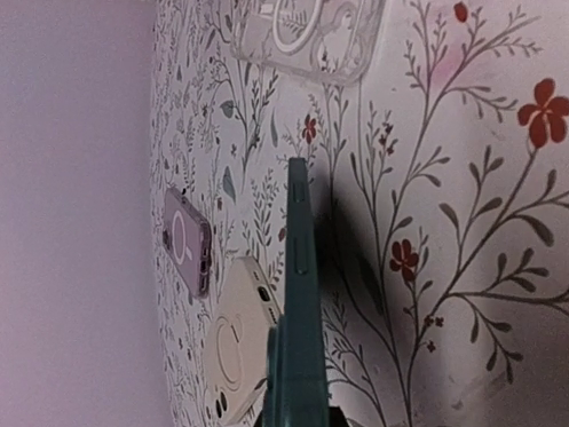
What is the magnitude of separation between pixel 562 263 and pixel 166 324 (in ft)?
1.720

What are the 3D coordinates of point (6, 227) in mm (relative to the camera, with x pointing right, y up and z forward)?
(-440, -18, 511)

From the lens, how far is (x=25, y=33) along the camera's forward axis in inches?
21.87

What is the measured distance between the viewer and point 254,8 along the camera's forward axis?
253 millimetres

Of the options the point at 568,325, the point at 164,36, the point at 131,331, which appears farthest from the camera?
the point at 131,331

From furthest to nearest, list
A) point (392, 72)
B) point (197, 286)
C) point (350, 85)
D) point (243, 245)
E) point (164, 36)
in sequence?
point (164, 36) → point (197, 286) → point (243, 245) → point (350, 85) → point (392, 72)

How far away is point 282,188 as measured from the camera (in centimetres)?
22.0

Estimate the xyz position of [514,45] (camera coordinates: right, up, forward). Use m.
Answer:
(0.068, 0.051, 0.096)

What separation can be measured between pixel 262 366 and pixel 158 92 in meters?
0.468

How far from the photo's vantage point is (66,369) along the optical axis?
521 millimetres

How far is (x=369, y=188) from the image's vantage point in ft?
0.517

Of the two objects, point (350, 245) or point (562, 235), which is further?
point (350, 245)

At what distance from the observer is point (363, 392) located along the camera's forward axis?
160 millimetres

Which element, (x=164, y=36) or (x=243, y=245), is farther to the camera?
(x=164, y=36)

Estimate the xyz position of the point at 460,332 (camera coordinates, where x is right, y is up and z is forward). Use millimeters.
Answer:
(58, -39, 116)

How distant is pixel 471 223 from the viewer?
0.114 meters

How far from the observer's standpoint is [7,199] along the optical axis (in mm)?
518

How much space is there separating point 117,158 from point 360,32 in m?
0.555

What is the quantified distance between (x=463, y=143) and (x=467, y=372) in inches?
2.98

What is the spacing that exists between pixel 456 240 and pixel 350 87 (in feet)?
0.277

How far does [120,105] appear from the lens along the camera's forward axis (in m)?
0.628

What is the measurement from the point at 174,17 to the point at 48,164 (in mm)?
308
